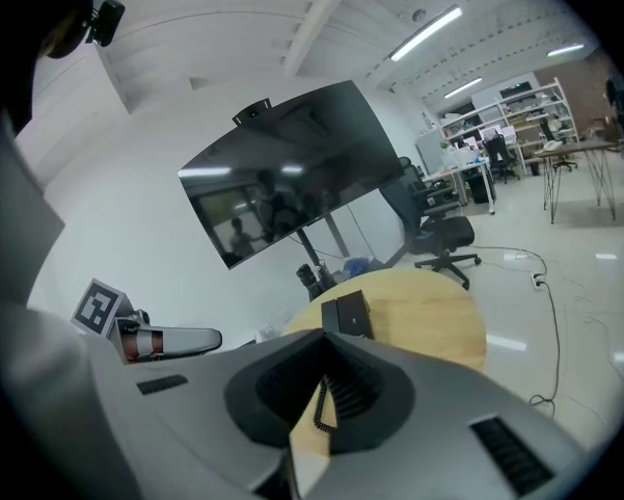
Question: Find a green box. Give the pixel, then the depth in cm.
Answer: Green box not found.

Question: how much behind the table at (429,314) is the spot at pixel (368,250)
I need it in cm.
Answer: 132.7cm.

